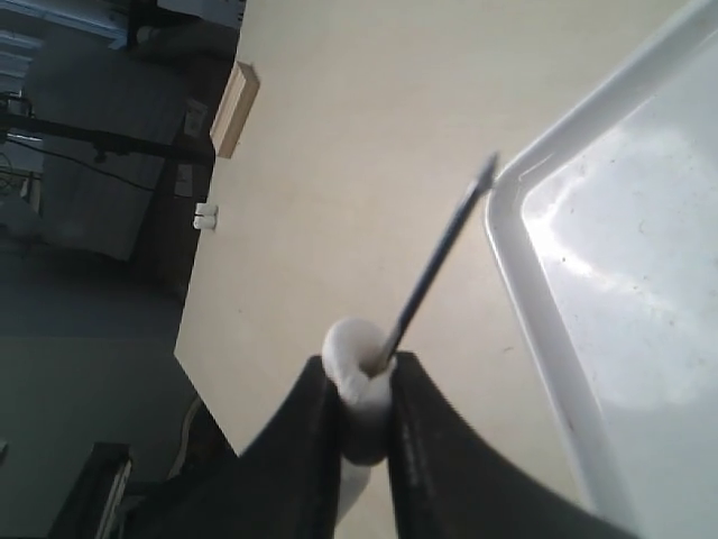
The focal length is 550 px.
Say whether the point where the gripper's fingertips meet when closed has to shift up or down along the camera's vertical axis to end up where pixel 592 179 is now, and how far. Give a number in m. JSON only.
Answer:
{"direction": "up", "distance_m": 0.066}

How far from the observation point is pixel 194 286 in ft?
2.61

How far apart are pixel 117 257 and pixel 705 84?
5.610ft

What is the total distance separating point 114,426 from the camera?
4.716 ft

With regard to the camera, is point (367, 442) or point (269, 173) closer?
point (367, 442)

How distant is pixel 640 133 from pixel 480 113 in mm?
109

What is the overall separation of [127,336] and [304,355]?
1.09 meters

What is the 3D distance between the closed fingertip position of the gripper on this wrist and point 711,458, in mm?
167

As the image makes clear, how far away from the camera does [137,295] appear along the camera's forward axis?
1645mm

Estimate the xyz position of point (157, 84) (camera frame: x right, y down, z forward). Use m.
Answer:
(-0.619, -0.498, 1.724)

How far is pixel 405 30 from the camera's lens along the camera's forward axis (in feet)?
1.39

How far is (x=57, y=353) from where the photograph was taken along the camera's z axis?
1348mm

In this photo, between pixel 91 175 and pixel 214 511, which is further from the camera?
pixel 91 175

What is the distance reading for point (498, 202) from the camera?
0.31m

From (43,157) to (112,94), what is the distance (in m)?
0.28

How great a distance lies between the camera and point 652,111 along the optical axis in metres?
0.25

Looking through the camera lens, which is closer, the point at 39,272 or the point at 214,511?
the point at 214,511

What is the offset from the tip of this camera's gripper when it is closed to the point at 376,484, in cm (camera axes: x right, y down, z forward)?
(1.1, 13.0, 26.1)

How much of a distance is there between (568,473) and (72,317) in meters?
1.46

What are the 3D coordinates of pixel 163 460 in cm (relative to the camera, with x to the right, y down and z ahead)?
(-52.5, 58.2, 150.7)

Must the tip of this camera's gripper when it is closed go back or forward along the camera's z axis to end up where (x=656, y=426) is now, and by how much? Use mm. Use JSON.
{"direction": "forward", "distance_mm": 109}

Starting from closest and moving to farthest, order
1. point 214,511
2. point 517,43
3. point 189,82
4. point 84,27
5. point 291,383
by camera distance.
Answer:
point 214,511, point 517,43, point 291,383, point 189,82, point 84,27

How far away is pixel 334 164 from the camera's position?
1.605ft

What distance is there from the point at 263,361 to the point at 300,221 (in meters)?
0.15

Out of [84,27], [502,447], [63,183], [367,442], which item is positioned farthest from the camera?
[84,27]

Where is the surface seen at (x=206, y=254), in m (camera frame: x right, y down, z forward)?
(-0.209, 0.012, 0.770)

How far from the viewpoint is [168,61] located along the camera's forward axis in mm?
1752
